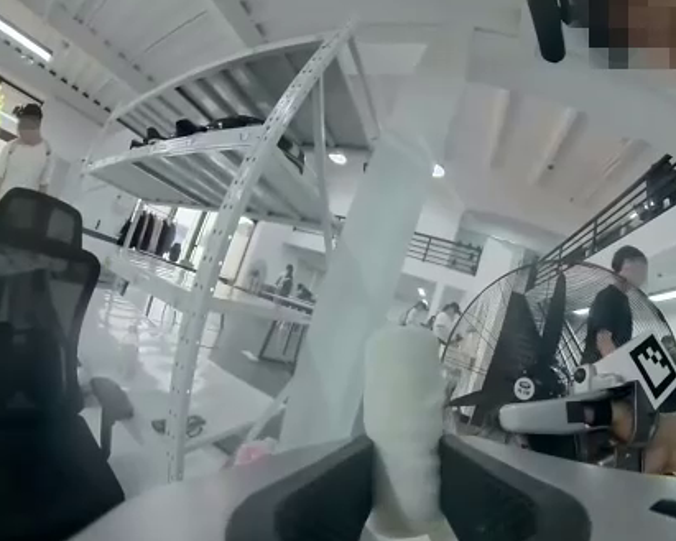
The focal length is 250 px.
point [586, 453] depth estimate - 10.7 cm
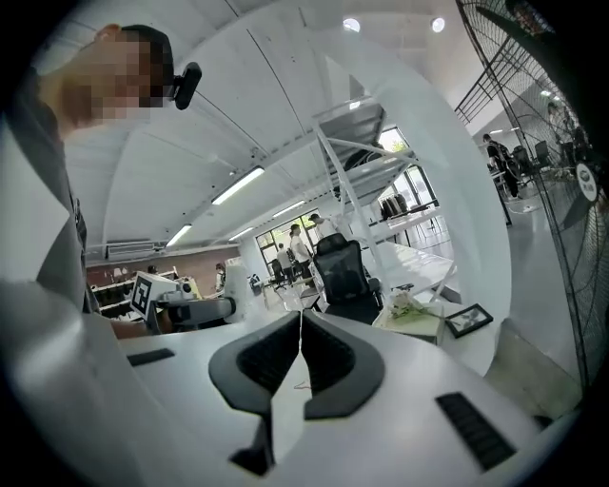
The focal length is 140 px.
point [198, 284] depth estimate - 402.0 cm
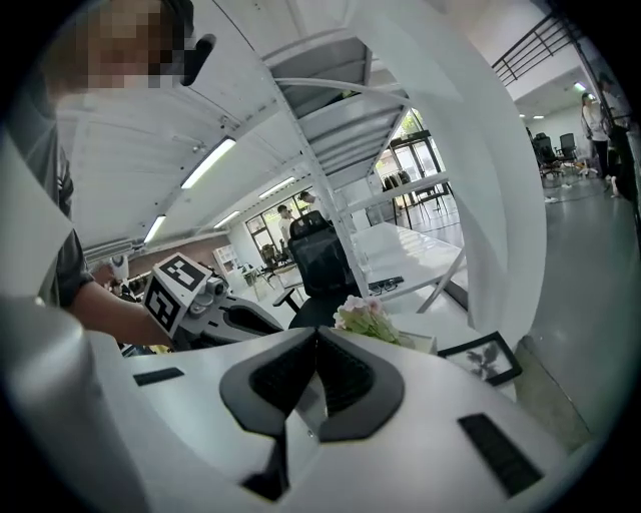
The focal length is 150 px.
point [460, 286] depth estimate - 80.4 cm
